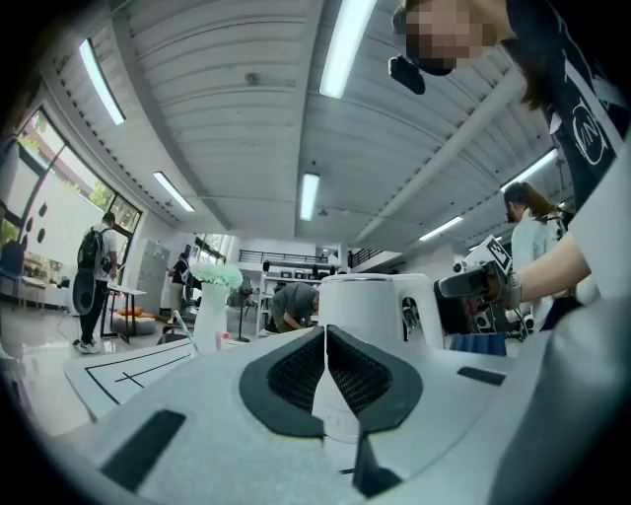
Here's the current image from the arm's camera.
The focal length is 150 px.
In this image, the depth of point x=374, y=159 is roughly 192.4 cm.
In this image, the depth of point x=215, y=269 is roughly 33.1 cm.
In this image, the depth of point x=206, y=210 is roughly 312.6 cm.
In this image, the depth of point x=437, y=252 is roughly 440.4 cm.
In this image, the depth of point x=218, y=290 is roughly 34.1 cm.
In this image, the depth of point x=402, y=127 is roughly 137.8 cm.
